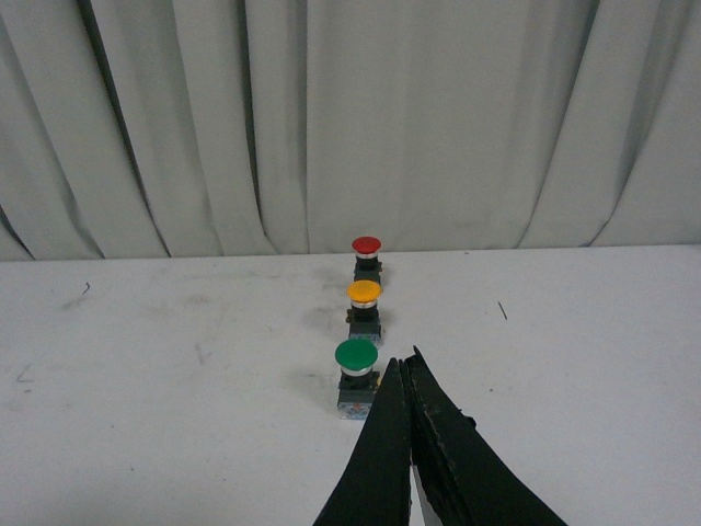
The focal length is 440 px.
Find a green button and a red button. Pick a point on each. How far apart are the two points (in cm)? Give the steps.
Green button: pixel (356, 355), depth ≈ 38.5 cm
Red button: pixel (364, 246), depth ≈ 56.5 cm
Difference in the image plane ≈ 10.6 cm
Depth difference = 56.5 − 38.5 = 18.0 cm
Straight-line distance = √(difference in the image plane² + depth difference²) = √(10.6² + 18.0²) = 20.9 cm
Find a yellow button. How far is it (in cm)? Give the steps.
Location: (364, 290)
Edges: (347, 291), (380, 291)
Size in the image = 380 − 347 = 33 px
Physical size ≈ 3.6 cm
Distance from the camera = focal length × physical size ÷ size in the image = 440 × 3.6 ÷ 33 = 48.0 cm
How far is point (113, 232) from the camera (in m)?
0.667
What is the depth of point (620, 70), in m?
0.527
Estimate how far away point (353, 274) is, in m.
0.643
